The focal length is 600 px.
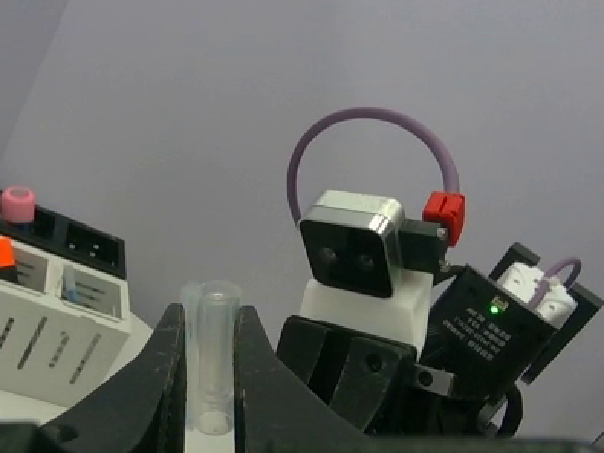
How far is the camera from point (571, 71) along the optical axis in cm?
77.2

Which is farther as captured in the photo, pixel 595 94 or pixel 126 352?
pixel 126 352

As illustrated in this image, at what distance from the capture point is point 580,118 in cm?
77.5

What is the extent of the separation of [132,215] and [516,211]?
58.4cm

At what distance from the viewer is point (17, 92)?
38.82 inches

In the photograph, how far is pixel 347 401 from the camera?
0.23 metres

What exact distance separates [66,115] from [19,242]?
384mm

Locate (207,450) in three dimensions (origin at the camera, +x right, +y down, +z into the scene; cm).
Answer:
(-12.3, 29.0, 75.3)

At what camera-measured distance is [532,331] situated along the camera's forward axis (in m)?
0.30

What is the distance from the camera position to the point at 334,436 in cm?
7.7

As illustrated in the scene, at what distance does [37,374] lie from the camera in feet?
2.11

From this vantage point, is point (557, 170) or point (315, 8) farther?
point (315, 8)

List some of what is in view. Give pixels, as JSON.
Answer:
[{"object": "clear pen cap", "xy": [213, 357]}]

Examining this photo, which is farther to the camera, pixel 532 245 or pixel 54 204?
pixel 54 204

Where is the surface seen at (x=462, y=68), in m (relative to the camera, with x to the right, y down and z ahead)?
(0.207, -0.206, 0.807)

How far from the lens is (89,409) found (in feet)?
0.27

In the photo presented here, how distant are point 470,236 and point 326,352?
2.009 feet

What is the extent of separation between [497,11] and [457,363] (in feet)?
2.01
